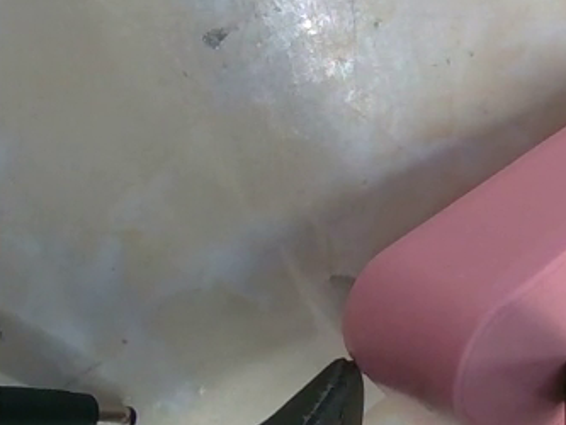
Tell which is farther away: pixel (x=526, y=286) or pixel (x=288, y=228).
Pixel (x=288, y=228).

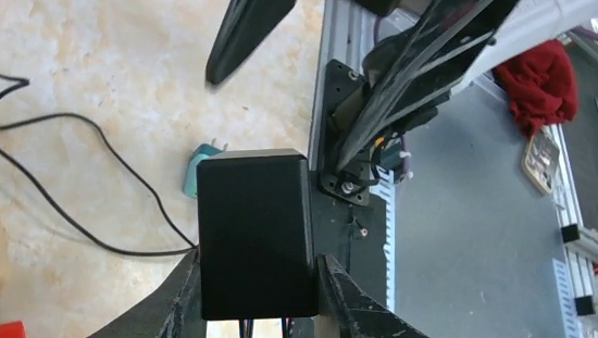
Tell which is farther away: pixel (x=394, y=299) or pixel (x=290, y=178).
Pixel (x=394, y=299).

